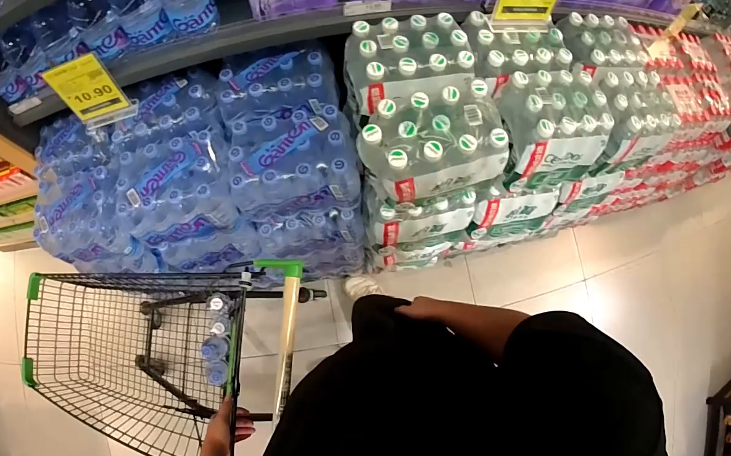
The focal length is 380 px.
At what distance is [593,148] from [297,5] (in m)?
0.707

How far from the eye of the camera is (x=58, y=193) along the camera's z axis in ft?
2.383

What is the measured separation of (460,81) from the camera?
2.353 ft

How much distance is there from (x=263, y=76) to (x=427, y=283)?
3.644 ft

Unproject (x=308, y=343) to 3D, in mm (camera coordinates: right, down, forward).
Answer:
(-232, 486, 1530)

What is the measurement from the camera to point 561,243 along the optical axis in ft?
5.438

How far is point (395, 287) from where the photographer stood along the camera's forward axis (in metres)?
1.579

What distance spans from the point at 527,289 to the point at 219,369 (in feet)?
4.572

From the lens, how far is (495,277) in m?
1.638

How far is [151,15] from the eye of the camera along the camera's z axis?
0.587 metres

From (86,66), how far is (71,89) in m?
0.091

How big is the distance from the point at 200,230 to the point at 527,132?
750 mm

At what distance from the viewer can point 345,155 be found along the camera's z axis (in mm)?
760

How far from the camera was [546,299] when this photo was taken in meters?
1.630

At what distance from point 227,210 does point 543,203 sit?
2.593ft

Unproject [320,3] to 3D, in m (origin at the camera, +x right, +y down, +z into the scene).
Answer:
(-0.081, -0.466, 0.684)

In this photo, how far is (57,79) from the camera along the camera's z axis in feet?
1.877

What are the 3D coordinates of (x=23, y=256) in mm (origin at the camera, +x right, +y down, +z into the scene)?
(-2045, 206, 1588)
